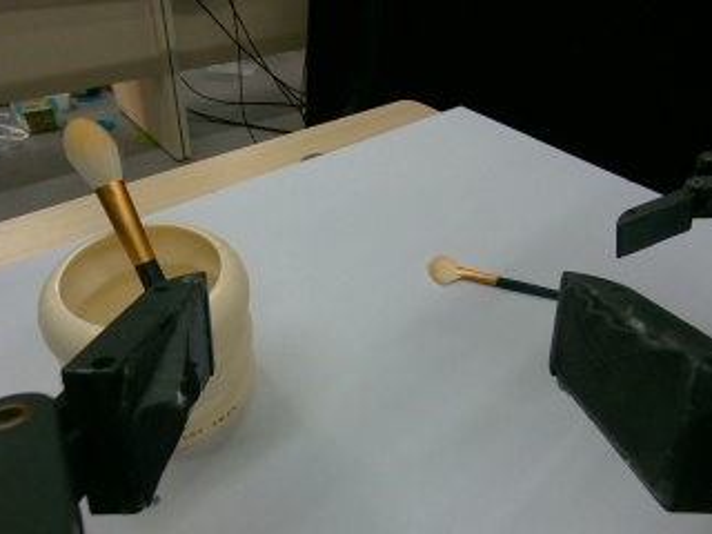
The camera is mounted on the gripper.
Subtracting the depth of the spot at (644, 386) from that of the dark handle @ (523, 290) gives thirteen inches.
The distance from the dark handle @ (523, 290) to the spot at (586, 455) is six inches.
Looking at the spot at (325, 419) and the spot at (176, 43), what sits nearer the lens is the spot at (325, 419).
